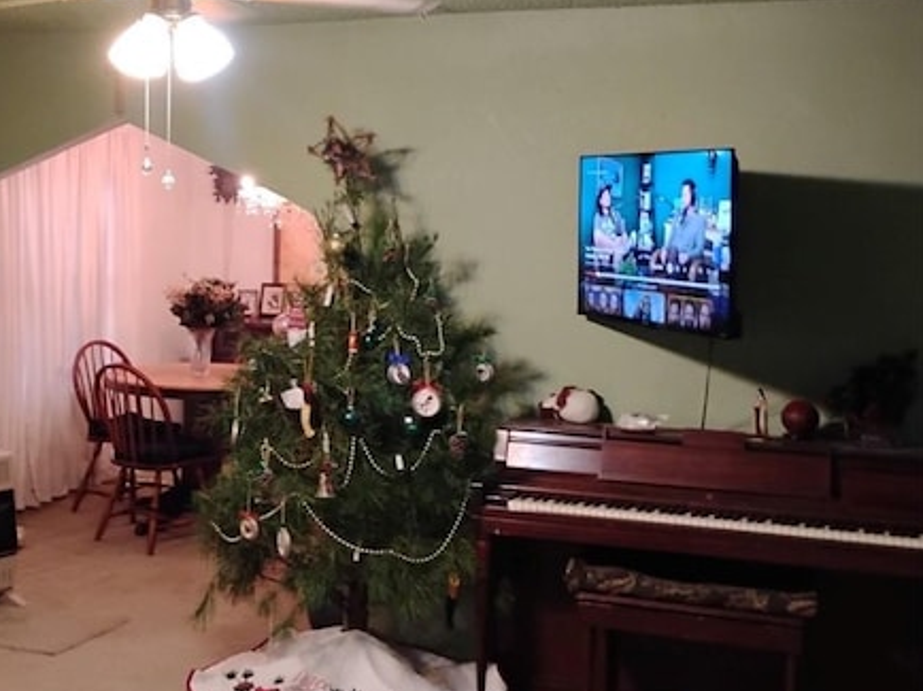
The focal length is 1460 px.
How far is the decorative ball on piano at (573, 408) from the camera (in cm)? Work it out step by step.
Edge pixels: (539, 404), (607, 418)
Physical size: about 23.1 cm
Size in the image = sqrt((607 - 539)^2 + (418 - 404)^2) = 69 px
Depth = focal length * physical size / size in the image = 1460 * 23.1 / 69 = 488.8 cm
